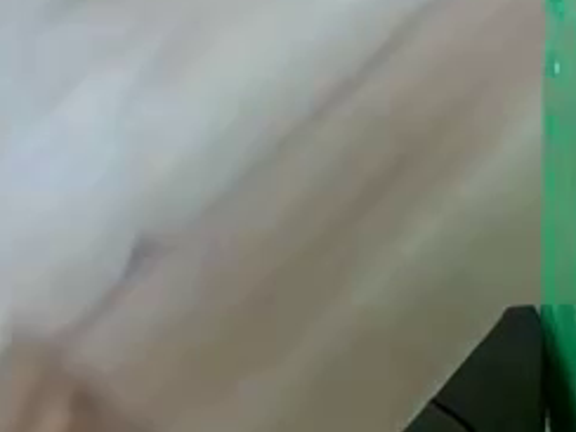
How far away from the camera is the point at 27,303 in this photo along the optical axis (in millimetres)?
153

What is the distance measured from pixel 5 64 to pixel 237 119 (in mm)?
42

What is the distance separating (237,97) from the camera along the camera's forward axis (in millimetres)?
159

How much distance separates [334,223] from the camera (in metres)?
0.159

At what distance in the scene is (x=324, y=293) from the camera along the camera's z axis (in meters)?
0.158

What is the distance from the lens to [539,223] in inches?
6.41

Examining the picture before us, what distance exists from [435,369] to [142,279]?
0.061m

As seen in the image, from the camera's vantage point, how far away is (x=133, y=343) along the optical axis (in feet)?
0.505

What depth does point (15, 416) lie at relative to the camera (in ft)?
0.497

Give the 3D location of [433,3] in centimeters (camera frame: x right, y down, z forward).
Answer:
(3.2, -4.6, 16.3)

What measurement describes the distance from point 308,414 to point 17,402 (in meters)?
0.052

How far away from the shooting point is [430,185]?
0.528 ft

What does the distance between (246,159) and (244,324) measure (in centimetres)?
3.3

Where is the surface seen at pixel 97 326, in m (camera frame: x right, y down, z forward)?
(-0.034, 0.021, 0.154)

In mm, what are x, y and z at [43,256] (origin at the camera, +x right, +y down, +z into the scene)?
(-43, 7, 154)

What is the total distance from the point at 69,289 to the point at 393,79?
75 millimetres

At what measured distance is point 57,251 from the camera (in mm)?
154

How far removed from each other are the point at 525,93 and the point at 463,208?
1.19 inches
